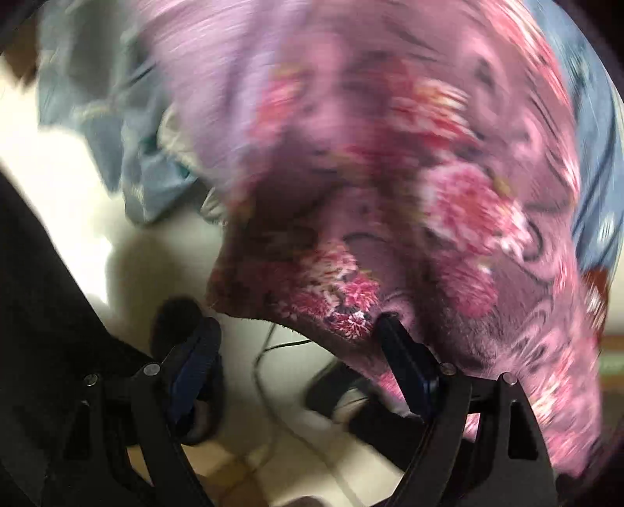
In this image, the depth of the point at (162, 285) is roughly 27.9 centimetres.
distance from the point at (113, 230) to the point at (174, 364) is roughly 28.5 centimetres
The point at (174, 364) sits 6.9 centimetres from the camera.
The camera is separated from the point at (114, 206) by 25.3 centimetres.
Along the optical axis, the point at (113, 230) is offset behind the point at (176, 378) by 18.8 centimetres.
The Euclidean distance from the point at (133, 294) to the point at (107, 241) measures 8.1 centimetres.
